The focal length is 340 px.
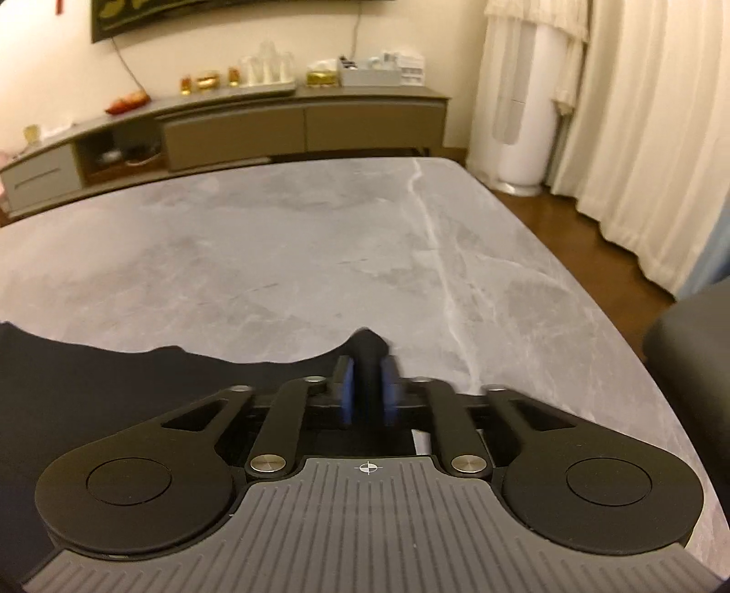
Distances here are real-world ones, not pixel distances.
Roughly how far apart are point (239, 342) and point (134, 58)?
5.940 ft

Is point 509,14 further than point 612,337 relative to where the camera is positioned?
Yes

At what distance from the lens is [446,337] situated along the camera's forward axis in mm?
224

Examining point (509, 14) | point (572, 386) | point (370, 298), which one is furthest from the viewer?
point (509, 14)

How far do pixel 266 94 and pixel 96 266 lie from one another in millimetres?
1174

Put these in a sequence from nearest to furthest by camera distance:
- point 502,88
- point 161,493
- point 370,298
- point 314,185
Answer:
1. point 161,493
2. point 370,298
3. point 314,185
4. point 502,88

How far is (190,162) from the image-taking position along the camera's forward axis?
46.71 inches

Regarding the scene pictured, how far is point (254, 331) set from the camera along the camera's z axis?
0.733 ft

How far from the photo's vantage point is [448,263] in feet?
0.946

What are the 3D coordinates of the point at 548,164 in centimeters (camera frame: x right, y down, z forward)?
(96.6, -70.7, 162.6)

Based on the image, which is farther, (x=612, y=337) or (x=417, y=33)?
(x=417, y=33)

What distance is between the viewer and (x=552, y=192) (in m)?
1.639

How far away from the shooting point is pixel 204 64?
1.213 meters

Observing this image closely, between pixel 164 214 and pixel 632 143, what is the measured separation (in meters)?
1.724

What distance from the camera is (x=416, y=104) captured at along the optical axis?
50.39 inches

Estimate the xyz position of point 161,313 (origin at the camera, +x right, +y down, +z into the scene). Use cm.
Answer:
(-16.3, 1.6, 22.7)

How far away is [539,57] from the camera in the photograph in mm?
1123

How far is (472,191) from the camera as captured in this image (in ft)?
1.311

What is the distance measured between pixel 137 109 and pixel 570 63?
80.49 inches

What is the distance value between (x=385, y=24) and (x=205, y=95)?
90.7 cm

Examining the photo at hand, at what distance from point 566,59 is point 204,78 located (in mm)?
1702

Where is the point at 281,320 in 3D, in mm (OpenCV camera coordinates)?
(-64, 19, 232)

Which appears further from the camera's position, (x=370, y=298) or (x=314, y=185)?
(x=314, y=185)
